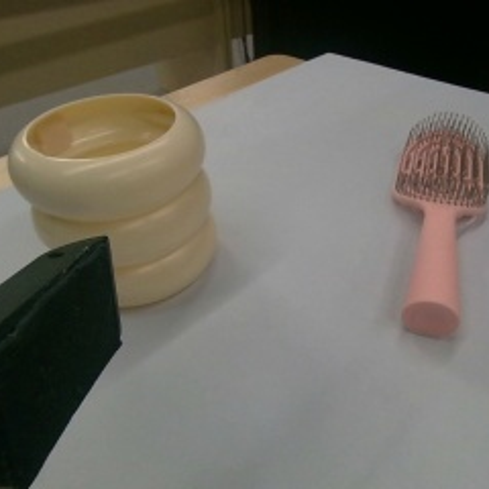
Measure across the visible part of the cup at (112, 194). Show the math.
Real size: about 12.9 cm
Edges: (96, 96), (131, 307)
Size in pixels = sqrt((131 - 96)^2 + (307 - 96)^2) = 214 px
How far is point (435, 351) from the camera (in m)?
0.246
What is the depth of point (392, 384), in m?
0.231
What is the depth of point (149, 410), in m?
0.220
